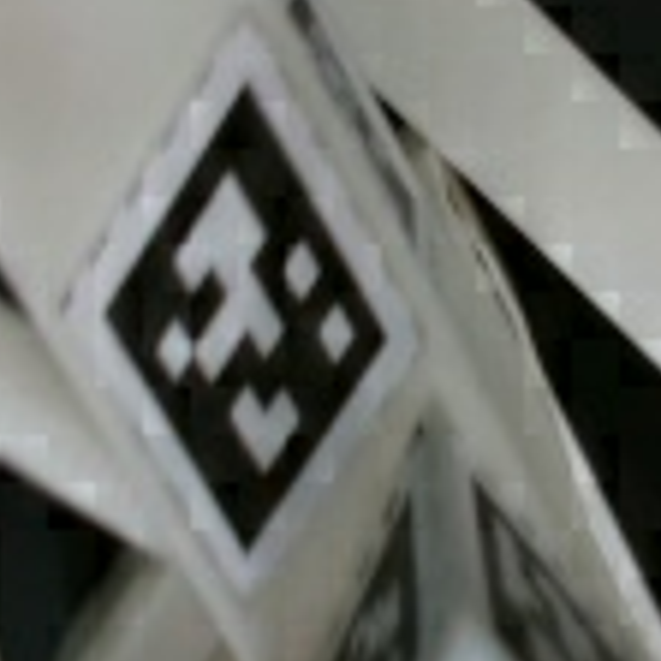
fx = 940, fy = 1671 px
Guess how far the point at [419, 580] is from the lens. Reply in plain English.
The z-distance from the camera to the point at [419, 580] is 8.2 cm.
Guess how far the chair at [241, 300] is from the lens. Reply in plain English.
The z-distance from the camera to the chair at [241, 300] is 10.0 cm.
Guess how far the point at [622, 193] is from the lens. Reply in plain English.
The z-distance from the camera to the point at [622, 193] is 16.1 cm.
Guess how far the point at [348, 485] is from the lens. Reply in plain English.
The z-distance from the camera to the point at [348, 485] is 10.2 cm.
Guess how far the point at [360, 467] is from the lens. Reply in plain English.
The z-distance from the camera to the point at [360, 467] is 10.2 cm.
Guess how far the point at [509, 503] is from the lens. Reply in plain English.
The z-distance from the camera to the point at [509, 503] is 9.9 cm.
